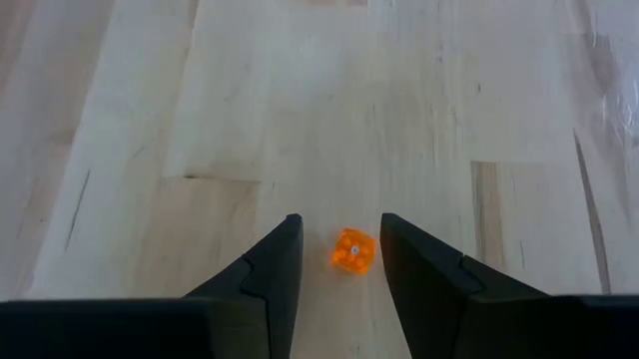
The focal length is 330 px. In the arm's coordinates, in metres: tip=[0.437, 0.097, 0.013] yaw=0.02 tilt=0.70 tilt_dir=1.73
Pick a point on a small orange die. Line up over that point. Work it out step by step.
Small orange die: at (352, 250)
Where the gripper would land: (350, 238)
Offset right in the image ~ 0.001 m
Offset up in the image ~ -0.004 m
Image right, in the arm's axes = (cos(yaw), sin(yaw)) = (cos(0.02), sin(0.02)) = (1.000, 0.020)
Image up, in the arm's axes = (-sin(yaw), cos(yaw)) = (-0.020, 1.000)
Move = offset right * image right + offset up * image up = 0.001 * (1.000, 0.020) + (-0.004) * (-0.020, 1.000) = (0.001, -0.004) m
New position = tip + move = (0.437, 0.097) + (0.001, -0.004) = (0.438, 0.093) m
Length of the move = sqrt(0.001**2 + (-0.004)**2) = 0.004 m
Lined up before moving (within 0.02 m)? 0.004 < 0.02, so yes
